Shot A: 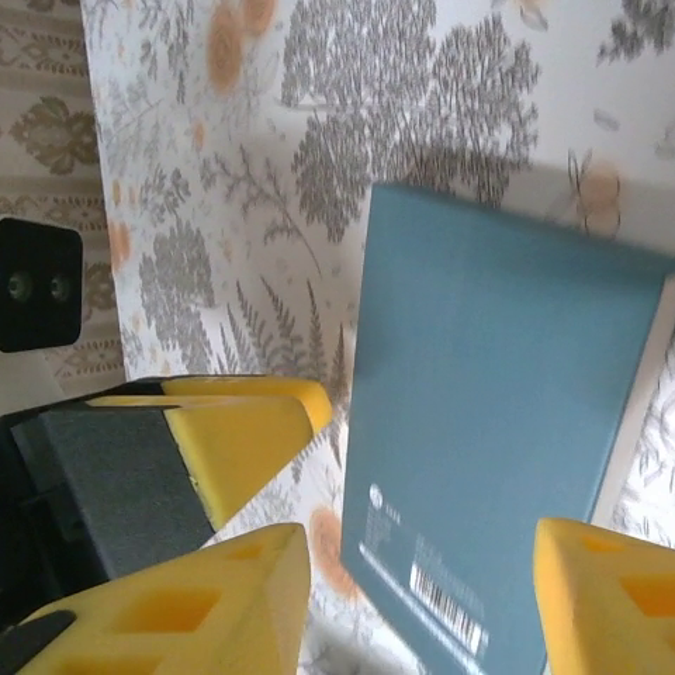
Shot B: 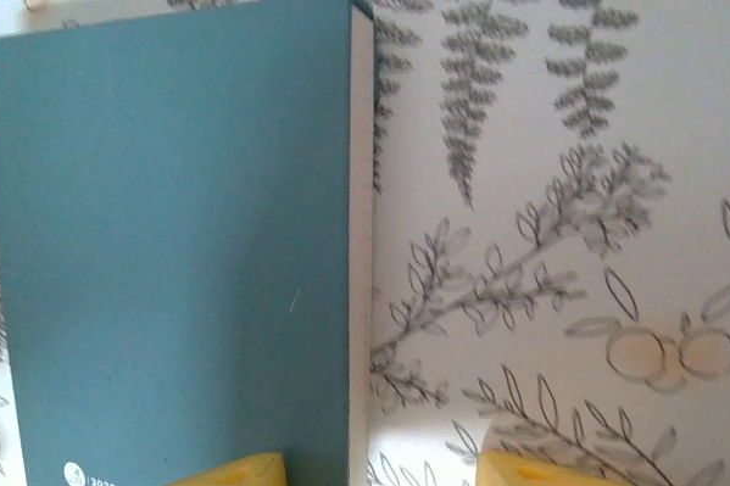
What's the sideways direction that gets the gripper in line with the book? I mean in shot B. left
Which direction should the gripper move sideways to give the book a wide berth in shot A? left
